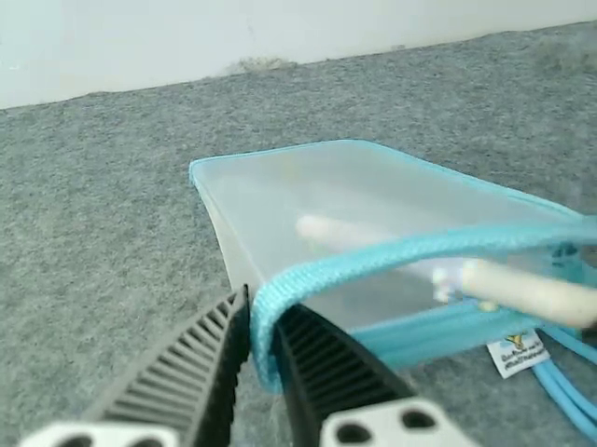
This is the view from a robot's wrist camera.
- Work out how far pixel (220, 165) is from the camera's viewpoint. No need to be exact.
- Close to 0.30 m.
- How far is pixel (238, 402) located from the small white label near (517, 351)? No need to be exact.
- Somewhere around 0.13 m.
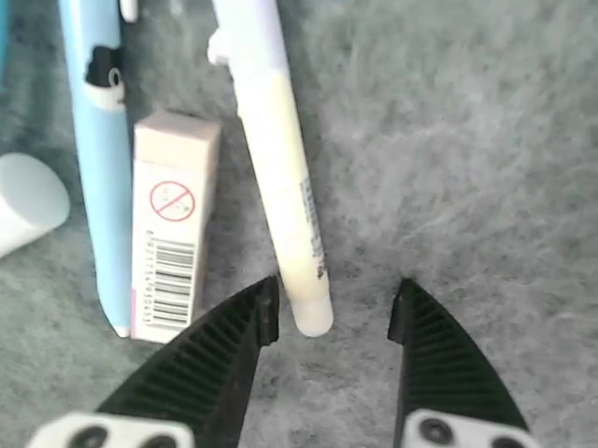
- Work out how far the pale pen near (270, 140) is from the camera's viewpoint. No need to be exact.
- Close to 0.09 m.
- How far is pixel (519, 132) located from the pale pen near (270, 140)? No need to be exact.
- Somewhere around 0.06 m.
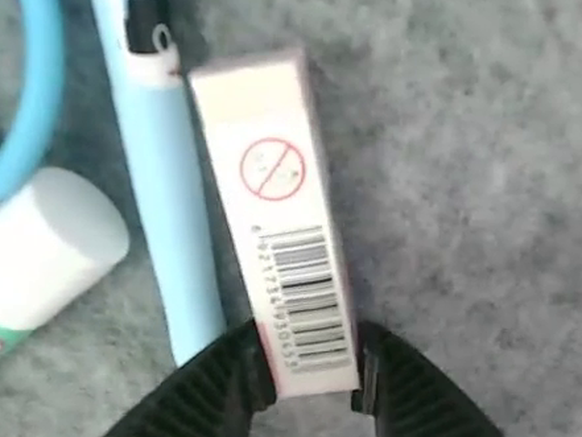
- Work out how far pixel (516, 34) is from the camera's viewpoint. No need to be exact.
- Close to 0.10 m.
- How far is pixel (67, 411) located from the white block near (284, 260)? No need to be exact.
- Somewhere around 0.07 m.
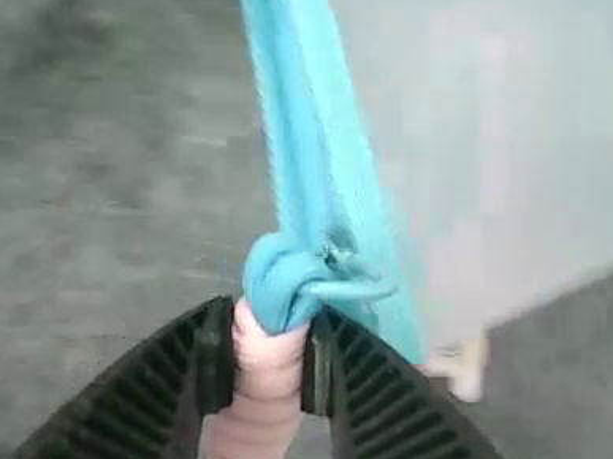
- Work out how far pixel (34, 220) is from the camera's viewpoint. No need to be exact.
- Close to 0.25 m.
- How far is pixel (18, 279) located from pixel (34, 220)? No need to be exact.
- Somewhere around 0.02 m.
